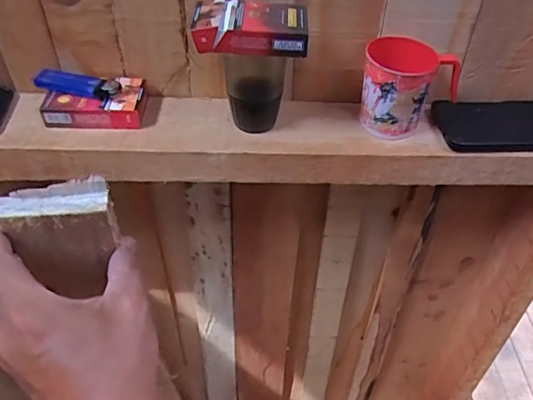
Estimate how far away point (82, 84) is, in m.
0.478
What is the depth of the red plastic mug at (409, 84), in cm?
50.2
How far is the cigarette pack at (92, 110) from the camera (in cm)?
48.9
